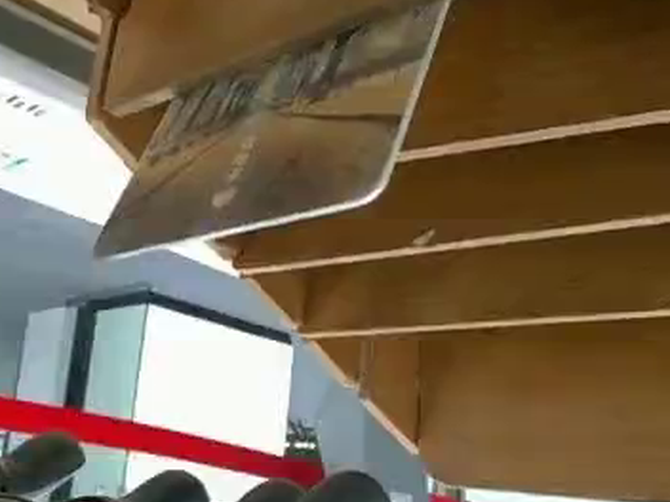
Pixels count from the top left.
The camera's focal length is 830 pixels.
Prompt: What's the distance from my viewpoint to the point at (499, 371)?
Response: The camera is 229 mm from the point at (499, 371).

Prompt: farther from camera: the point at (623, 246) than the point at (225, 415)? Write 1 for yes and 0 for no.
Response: 0

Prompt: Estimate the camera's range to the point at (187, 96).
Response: 147 mm.

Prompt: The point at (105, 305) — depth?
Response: The camera is 3868 mm from the point at (105, 305).

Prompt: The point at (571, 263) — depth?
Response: Estimated at 174 mm.

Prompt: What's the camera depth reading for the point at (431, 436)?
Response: 230 mm, roughly.

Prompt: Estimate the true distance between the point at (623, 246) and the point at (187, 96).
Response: The distance is about 89 mm.

